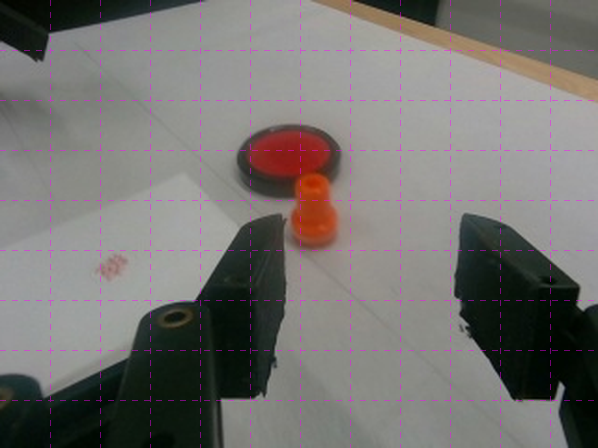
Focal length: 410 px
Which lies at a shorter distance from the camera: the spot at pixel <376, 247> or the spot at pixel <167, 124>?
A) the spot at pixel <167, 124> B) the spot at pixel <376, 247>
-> B
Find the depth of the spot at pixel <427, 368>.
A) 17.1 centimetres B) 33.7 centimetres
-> A
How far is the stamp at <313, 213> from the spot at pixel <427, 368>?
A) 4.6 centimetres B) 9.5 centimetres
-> B
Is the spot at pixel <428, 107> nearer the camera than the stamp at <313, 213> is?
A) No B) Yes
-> A
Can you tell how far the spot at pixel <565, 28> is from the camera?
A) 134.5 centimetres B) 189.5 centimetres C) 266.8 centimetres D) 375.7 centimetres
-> A
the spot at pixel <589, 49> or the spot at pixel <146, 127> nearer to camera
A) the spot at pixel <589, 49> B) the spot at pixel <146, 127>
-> B
